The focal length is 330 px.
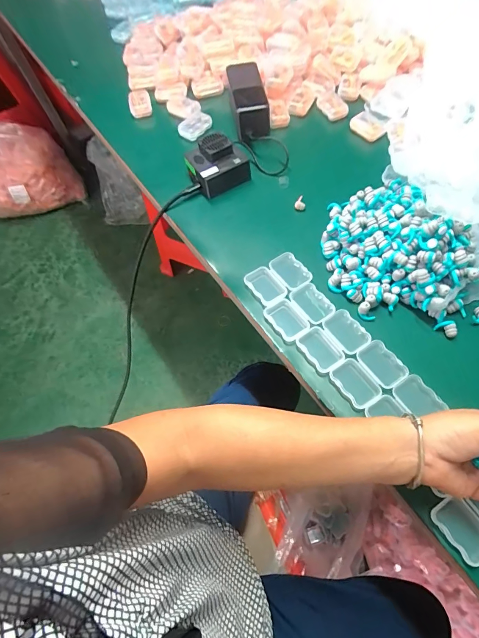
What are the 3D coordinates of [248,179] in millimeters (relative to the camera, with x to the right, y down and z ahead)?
(19, -205, 552)

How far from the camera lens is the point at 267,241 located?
19.28 inches

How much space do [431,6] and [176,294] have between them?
1.058m

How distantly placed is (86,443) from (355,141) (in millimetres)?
596

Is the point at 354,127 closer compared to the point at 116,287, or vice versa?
the point at 354,127

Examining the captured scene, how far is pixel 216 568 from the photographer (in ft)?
1.024

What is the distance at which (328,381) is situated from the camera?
369 millimetres

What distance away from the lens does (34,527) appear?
0.178 meters

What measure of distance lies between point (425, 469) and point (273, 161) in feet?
1.603

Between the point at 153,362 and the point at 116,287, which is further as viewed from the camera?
the point at 116,287

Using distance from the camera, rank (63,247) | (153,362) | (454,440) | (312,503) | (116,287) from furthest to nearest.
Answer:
1. (63,247)
2. (116,287)
3. (153,362)
4. (312,503)
5. (454,440)

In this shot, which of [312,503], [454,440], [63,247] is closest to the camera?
[454,440]

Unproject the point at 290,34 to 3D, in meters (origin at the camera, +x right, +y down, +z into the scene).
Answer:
(0.097, -0.493, 0.672)

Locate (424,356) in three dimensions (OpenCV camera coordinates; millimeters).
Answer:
(227, 50, 387)

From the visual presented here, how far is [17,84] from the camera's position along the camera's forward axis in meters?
1.893

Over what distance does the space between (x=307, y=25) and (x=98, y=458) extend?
82.2cm

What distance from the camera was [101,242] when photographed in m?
1.610

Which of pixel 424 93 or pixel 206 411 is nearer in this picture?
pixel 206 411

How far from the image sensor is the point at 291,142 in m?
0.594

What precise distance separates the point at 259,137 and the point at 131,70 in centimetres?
31.6

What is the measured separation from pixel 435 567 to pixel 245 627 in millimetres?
650

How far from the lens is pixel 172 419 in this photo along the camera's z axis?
28.2 cm

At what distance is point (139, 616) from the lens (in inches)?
8.38
